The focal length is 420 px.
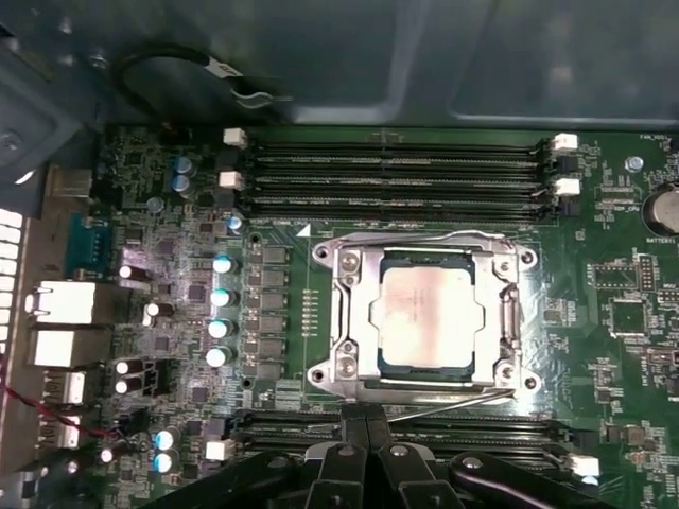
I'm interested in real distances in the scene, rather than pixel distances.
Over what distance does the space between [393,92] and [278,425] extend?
0.15 meters

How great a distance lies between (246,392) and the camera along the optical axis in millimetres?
189

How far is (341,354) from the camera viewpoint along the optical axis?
185mm

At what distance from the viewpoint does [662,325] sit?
0.19 m

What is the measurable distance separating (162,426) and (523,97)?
0.21m

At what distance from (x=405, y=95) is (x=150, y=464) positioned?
198 millimetres

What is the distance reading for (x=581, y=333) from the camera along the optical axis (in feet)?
0.62

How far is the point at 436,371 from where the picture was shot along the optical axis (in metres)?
0.18

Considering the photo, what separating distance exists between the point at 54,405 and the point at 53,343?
0.101ft

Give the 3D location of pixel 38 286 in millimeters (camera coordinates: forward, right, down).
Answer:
(168, -121, 11)

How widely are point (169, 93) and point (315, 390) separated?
0.14 m

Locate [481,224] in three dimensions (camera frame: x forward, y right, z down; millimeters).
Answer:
(195, 67, -16)

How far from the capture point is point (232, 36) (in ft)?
0.48

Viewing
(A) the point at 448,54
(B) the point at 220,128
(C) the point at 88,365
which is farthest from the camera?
(B) the point at 220,128

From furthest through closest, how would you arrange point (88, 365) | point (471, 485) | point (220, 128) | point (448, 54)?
point (220, 128)
point (88, 365)
point (448, 54)
point (471, 485)

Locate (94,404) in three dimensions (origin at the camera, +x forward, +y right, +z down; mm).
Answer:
(185, -107, 65)

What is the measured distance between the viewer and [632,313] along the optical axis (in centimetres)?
18.9

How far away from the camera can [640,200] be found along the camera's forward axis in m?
0.20

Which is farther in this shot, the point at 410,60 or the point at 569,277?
the point at 569,277

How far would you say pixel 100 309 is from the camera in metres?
0.17

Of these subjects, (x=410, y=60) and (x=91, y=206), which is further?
(x=91, y=206)

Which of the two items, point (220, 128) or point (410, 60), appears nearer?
point (410, 60)

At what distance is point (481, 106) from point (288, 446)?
6.77 inches
